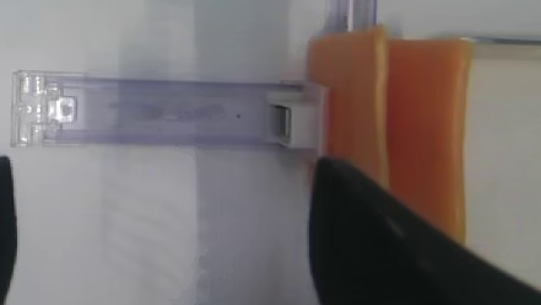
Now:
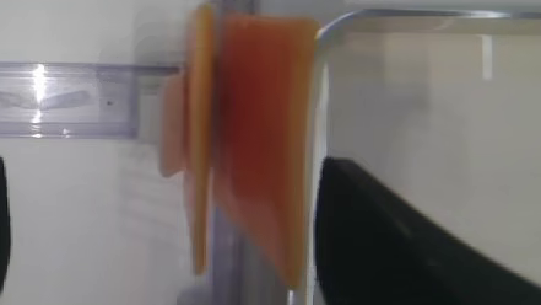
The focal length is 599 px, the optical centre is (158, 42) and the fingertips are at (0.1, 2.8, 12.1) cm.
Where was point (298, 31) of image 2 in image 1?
[457, 50]
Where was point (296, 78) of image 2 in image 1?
[458, 88]
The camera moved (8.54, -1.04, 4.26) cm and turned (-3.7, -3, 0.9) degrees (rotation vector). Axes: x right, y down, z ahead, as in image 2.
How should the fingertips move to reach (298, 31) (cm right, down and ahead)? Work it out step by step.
In image 1: (457, 50)
Lens distortion: small
With the camera's turn undone = (457, 50) rotated by (3.7, 3, -0.9) degrees = (498, 6)
Disparity in x = 498 - 298 = 200 px
Pixels from centre = 498 - 158 = 340 px
Depth = (focal length · move right - pixels from centre · move ahead) / disparity = (599 · 8.54 - 340 · 4.26) / 200 = (5115.46 - 1448.4) / 200 = 3667.06 / 200 = 18.3 cm
Right of the camera = (x - centre x) · depth / focal length = (298 - 158) · 18.3 / 599 = 4.3 cm
Down from the camera = (y - centre y) · depth / focal length = (31 - 42) · 18.3 / 599 = -0.3 cm
Offset = (right, down, depth) - fingertips = (4.3, -0.3, 18.3) - (0.1, 2.8, 12.1) = (4.2, -3.1, 6.2) cm
Would closing now pinch that exact spot? no
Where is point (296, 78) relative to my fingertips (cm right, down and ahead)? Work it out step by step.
In image 1: (458, 88)
Lens distortion: small
With the camera's turn undone = (458, 88) rotated by (3.7, 3, -0.9) degrees = (498, 45)
Disparity in x = 498 - 296 = 202 px
Pixels from centre = 498 - 158 = 340 px
Depth = (focal length · move right - pixels from centre · move ahead) / disparity = (599 · 8.54 - 340 · 4.26) / 202 = (5115.46 - 1448.4) / 202 = 3667.06 / 202 = 18.2 cm
Right of the camera = (x - centre x) · depth / focal length = (296 - 158) · 18.2 / 599 = 4.2 cm
Down from the camera = (y - centre y) · depth / focal length = (78 - 42) · 18.2 / 599 = 1.1 cm
Offset = (right, down, depth) - fingertips = (4.2, 1.1, 18.2) - (0.1, 2.8, 12.1) = (4.1, -1.7, 6.1) cm
Would closing now pinch that exact spot? no
